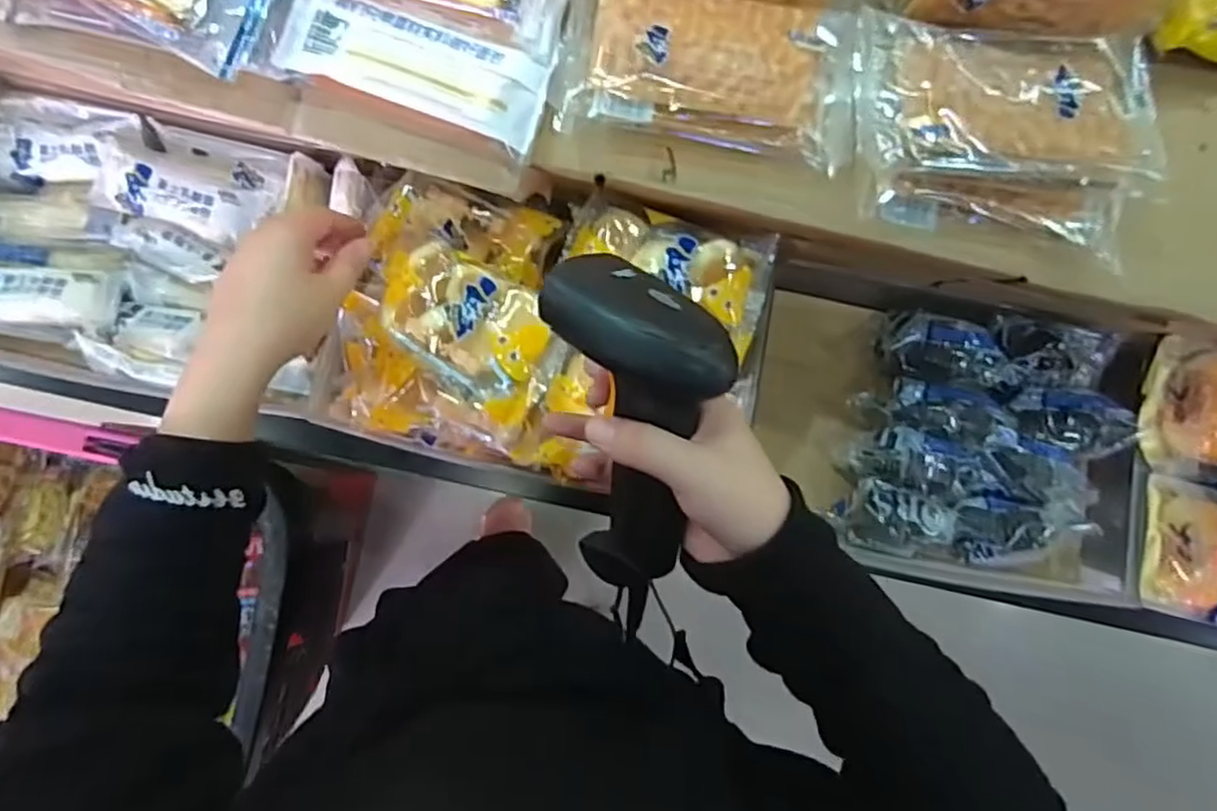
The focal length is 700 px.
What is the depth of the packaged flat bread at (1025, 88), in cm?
39.3
